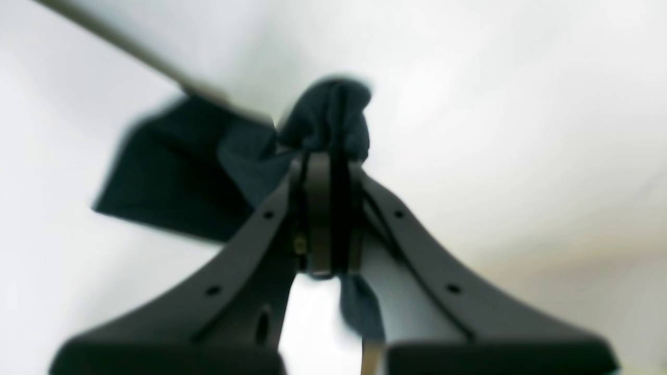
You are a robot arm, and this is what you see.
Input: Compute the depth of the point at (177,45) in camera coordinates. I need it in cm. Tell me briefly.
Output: Its depth is about 46.0 centimeters.
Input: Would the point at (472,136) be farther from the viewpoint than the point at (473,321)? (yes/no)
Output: yes
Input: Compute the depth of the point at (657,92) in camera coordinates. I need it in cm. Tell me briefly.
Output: I'd say 38.9 centimeters.
